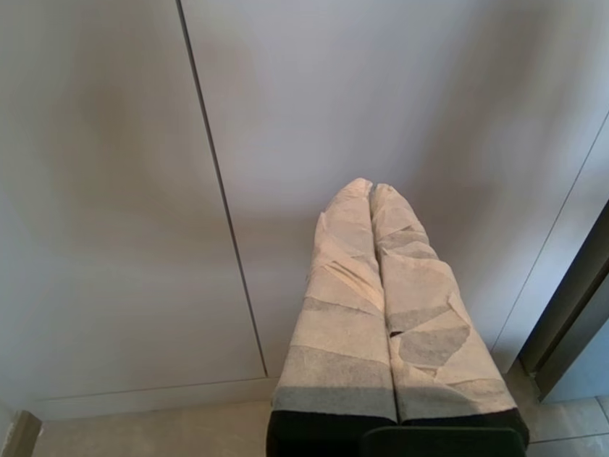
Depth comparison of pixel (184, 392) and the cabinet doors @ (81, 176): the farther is pixel (184, 392).
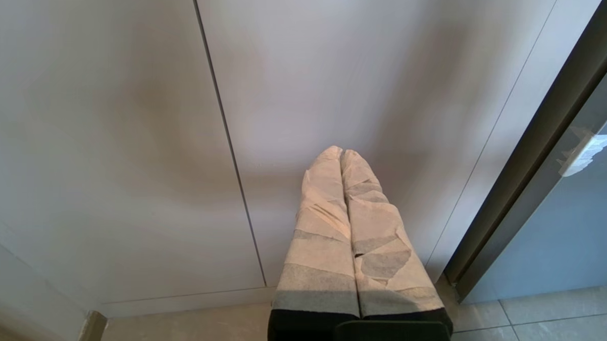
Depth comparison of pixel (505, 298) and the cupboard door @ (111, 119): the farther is pixel (505, 298).
